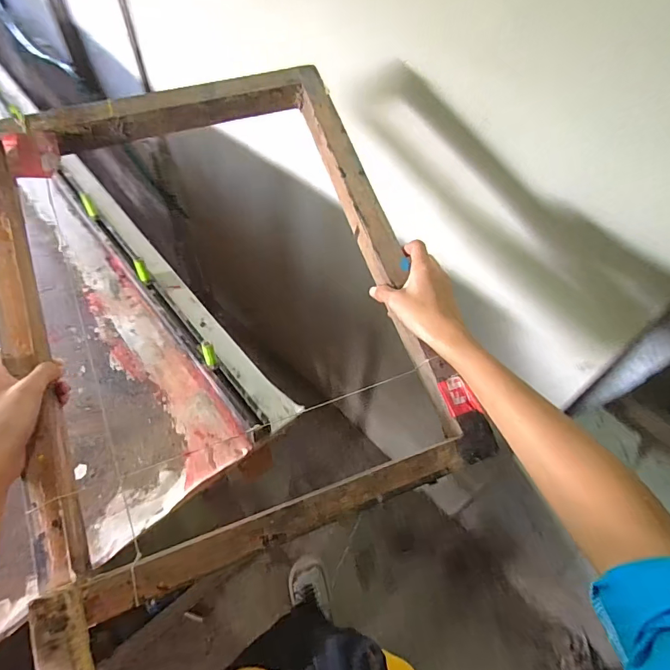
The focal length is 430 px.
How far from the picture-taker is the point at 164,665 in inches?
42.35

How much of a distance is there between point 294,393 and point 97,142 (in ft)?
3.86

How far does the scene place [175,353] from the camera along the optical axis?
1.946ft

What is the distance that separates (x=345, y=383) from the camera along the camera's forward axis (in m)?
1.33

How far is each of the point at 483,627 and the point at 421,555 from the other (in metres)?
0.21

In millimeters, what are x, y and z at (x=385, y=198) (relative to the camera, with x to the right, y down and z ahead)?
(91, -252, 791)

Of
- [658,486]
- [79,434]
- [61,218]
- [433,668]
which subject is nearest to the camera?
[79,434]

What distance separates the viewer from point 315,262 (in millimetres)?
1238

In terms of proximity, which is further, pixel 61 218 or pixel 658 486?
pixel 658 486

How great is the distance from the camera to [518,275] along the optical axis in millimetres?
688

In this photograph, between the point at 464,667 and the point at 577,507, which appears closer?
the point at 577,507

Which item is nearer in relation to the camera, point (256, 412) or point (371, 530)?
point (256, 412)

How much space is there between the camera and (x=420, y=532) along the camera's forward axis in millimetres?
1269

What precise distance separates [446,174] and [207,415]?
0.51 metres

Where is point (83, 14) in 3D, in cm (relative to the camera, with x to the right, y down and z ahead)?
(-82.4, -104.7, 134.5)

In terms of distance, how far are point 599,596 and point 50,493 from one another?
16.55 inches

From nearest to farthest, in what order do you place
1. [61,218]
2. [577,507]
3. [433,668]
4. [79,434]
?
[577,507]
[79,434]
[61,218]
[433,668]

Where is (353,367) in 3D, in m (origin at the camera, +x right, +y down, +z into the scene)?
(0.050, 0.096, 1.276)

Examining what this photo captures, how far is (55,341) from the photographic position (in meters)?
0.59

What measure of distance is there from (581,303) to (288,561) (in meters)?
1.01

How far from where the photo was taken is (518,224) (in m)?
0.64

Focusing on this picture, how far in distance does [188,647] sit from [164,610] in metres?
0.12

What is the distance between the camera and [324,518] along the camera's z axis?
14.70 inches
